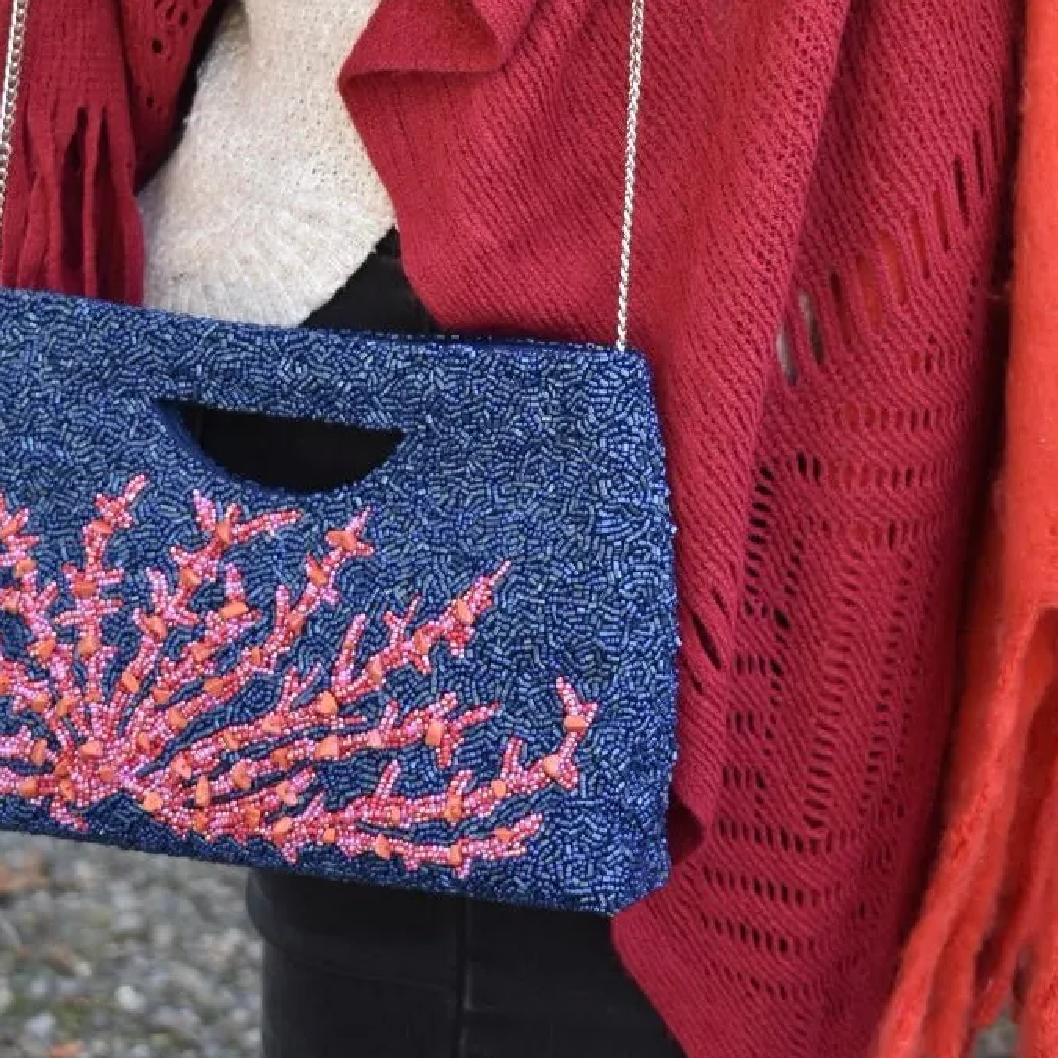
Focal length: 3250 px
The navy beaded clutch bag — depth?
[A] 1097 mm
[B] 578 mm
Answer: A
Between the spot at pixel x=383, y=123 and the navy beaded clutch bag at x=289, y=604, what's the distance?
[A] 168 mm
[B] 299 mm
Answer: A
Check: the spot at pixel x=134, y=79 nearer than 3000 mm to camera?
[A] Yes
[B] No
Answer: A
Checking: how far is the pink beaded coral motif from my camera right now?
[A] 1105 mm
[B] 639 mm
Answer: A
Camera distance of the cut-out handle opening?
[A] 1165 mm
[B] 1870 mm
[C] 3000 mm
[D] 726 mm
Answer: A
